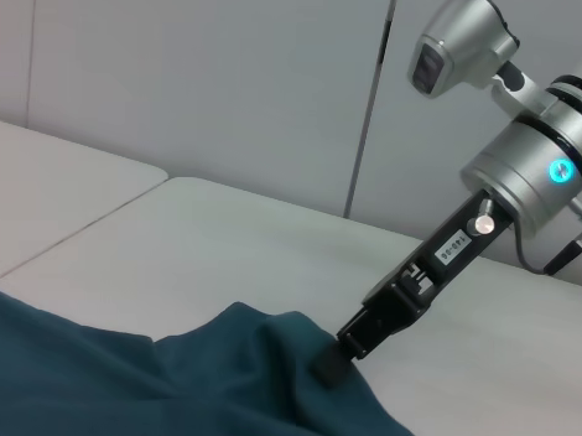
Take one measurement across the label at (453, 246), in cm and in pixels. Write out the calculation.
Physical span ≈ 2.1 cm
Edges: (440, 260), (466, 234)
Span in pixels = √((466 − 440)² + (260 − 234)²) = 37 px
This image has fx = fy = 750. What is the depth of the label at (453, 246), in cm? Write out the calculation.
Distance from the camera = focal length × physical span / span in pixels = 750 × 2.1 / 37 = 42.6 cm
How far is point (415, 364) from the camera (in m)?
0.54
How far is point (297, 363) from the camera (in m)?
0.48
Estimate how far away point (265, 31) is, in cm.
76.8
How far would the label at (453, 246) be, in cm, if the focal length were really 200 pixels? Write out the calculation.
Distance from the camera = focal length × physical span / span in pixels = 200 × 2.1 / 37 = 11.4 cm
